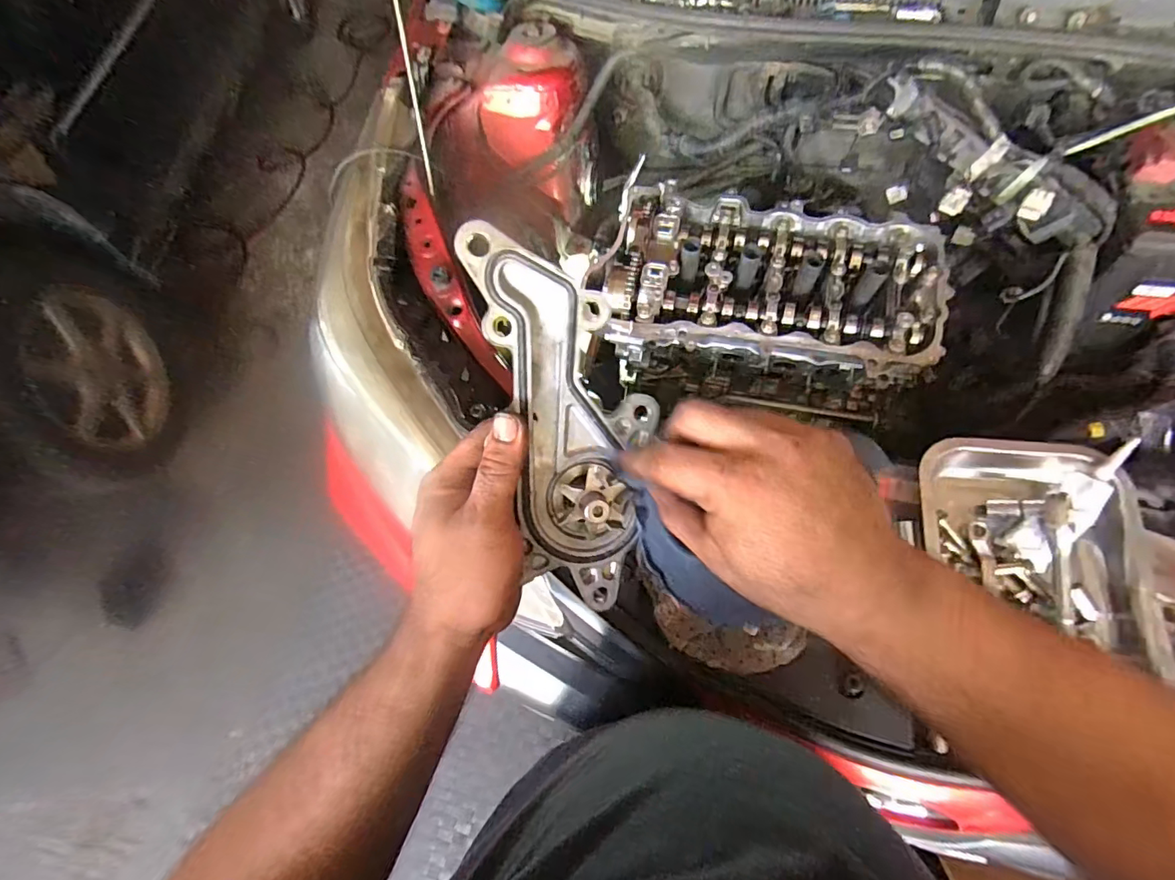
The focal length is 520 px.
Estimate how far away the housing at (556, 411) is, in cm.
28.8
